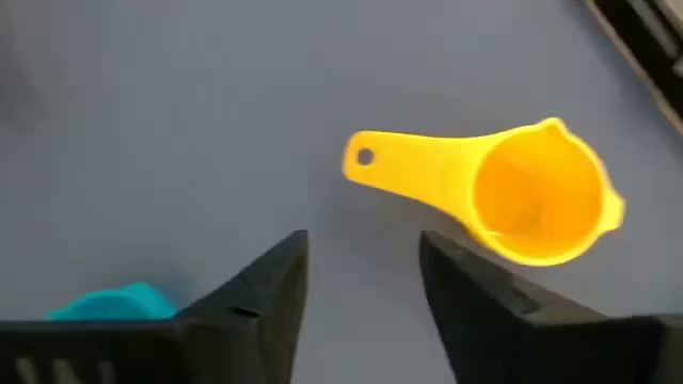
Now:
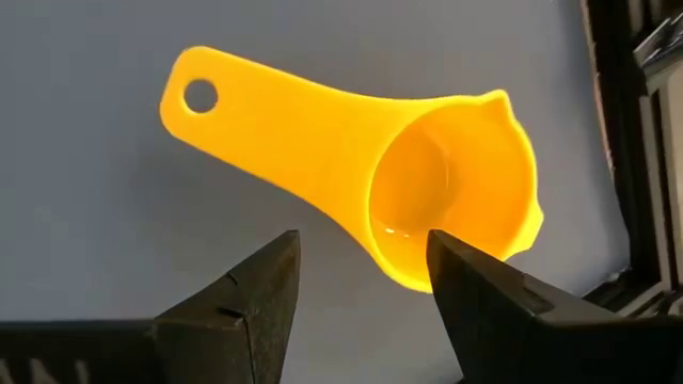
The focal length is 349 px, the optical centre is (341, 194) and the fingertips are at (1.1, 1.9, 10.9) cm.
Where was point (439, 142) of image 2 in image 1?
[517, 163]
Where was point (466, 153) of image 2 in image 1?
[543, 166]
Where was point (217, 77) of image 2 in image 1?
[372, 145]
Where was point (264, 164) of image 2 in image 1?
[410, 190]
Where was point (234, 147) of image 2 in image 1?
[391, 183]
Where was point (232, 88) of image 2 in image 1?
[380, 149]
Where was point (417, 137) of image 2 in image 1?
[502, 162]
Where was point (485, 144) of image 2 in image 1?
[553, 157]
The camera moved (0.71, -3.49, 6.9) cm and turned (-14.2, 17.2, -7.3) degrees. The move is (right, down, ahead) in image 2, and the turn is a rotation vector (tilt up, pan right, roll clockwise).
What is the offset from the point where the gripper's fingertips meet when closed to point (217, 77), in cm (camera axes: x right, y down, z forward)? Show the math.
In image 1: (372, 145)
Lens distortion: small
Corrected for the turn = (372, 145) rotated by (14.2, -17.2, 7.3) degrees = (277, 47)
Disparity in x = 277 - 217 = 60 px
Pixels from centre = 277 - 341 = -64 px
Depth = (focal length * move right - pixels from centre * move ahead) / disparity = (349 * 0.71 - (-64) * 6.9) / 60 = (247.79 - (-441.6)) / 60 = 689.39 / 60 = 11.5 cm
Right of the camera = (x - centre x) * depth / focal length = (217 - 341) * 11.5 / 349 = -4.1 cm
Down from the camera = (y - centre y) * depth / focal length = (77 - 194) * 11.5 / 349 = -3.9 cm
From the fingertips = (right, down, depth) - fingertips = (-4.1, -3.9, 11.5) - (1.1, 1.9, 10.9) = (-5.2, -5.8, 0.6) cm
Between the fingers? no
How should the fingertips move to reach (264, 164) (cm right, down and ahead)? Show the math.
In image 1: (410, 190)
Lens distortion: small
Corrected for the turn = (410, 190) rotated by (14.2, -17.2, 7.3) degrees = (310, 104)
Disparity in y = 104 - 164 = -60 px
Pixels from centre = 104 - 194 = -90 px
Depth = (focal length * move down - pixels from centre * move ahead) / disparity = (349 * (-3.49) - (-90) * 6.9) / (-60) = (-1218.01 - (-621)) / (-60) = -597.01 / (-60) = 10.0 cm
Right of the camera = (x - centre x) * depth / focal length = (264 - 341) * 10.0 / 349 = -2.2 cm
Down from the camera = (y - centre y) * depth / focal length = (164 - 194) * 10.0 / 349 = -0.9 cm
From the fingertips = (right, down, depth) - fingertips = (-2.2, -0.9, 10.0) - (1.1, 1.9, 10.9) = (-3.3, -2.8, -0.9) cm
Between the fingers? no
